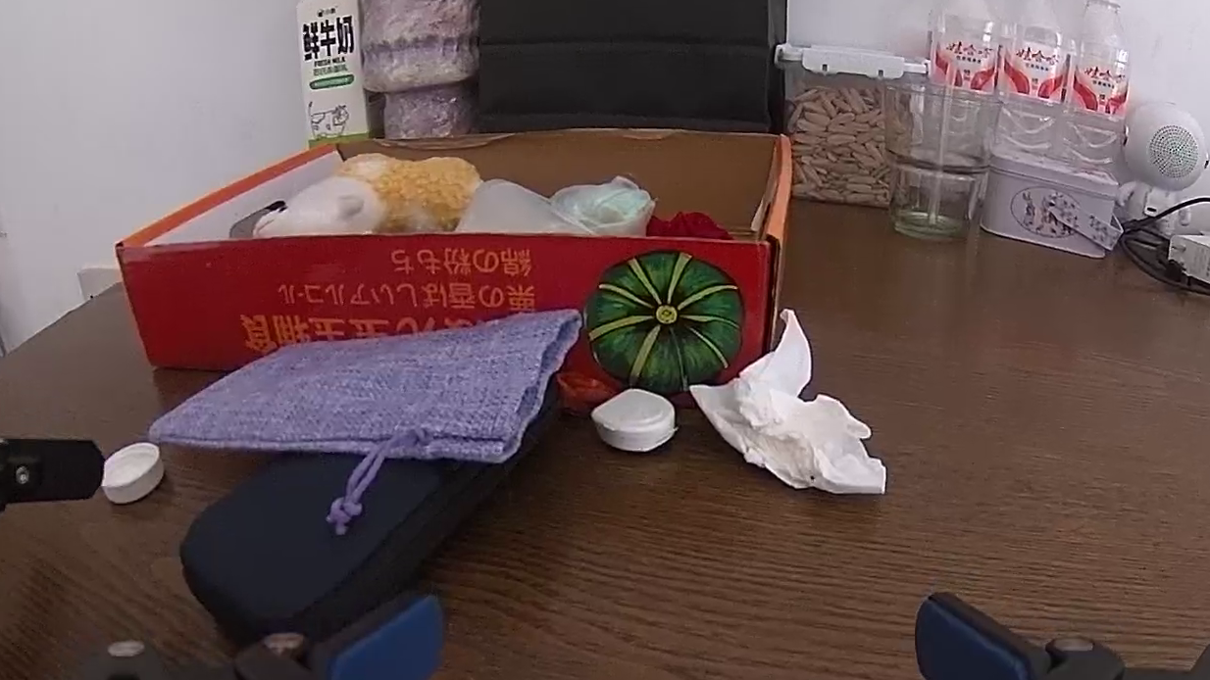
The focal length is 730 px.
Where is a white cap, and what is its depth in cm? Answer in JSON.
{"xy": [633, 419], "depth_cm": 25.4}
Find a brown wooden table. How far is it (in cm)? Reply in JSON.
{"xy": [1024, 503], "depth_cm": 23.6}
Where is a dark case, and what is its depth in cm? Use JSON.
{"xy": [337, 552], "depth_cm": 17.2}
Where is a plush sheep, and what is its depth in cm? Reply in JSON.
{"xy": [386, 194], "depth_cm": 36.5}
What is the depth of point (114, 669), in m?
0.066
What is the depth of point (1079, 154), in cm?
52.5
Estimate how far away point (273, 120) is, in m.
0.746
